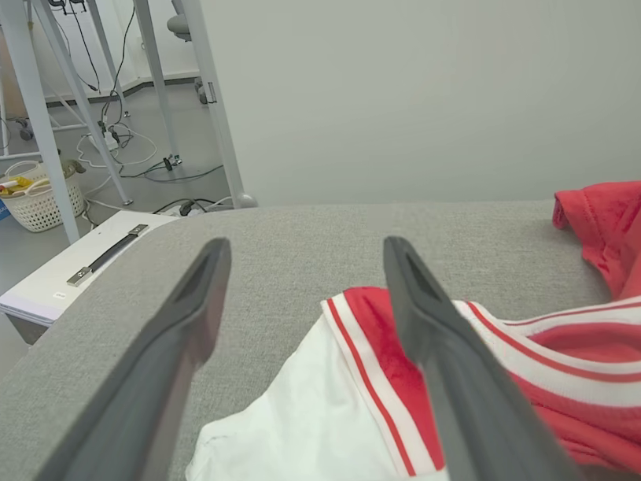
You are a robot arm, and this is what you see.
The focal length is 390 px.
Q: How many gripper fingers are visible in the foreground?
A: There are two gripper fingers.
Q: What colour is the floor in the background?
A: Grey
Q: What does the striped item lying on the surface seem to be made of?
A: Fabric
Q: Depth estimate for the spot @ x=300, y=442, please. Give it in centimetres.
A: 20.5cm
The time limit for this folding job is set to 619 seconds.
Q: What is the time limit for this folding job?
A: 619 seconds
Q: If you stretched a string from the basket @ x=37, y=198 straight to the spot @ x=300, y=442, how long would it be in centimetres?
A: 130.5cm
